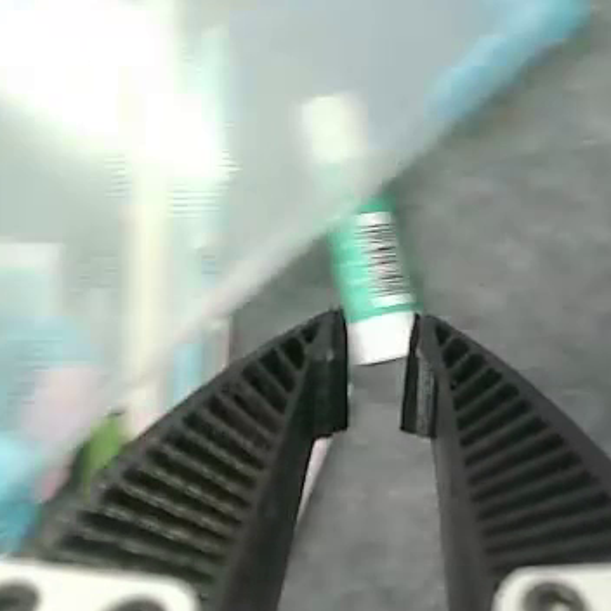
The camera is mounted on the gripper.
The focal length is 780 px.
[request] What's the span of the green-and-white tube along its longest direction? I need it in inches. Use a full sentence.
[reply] The actual length of the green-and-white tube is close to 1.9 inches.
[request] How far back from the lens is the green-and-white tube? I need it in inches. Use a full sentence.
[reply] The green-and-white tube appears at a camera distance of 9.6 inches.
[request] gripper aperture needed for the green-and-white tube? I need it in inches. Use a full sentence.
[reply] The estimated width of the green-and-white tube is 0.9 inches.
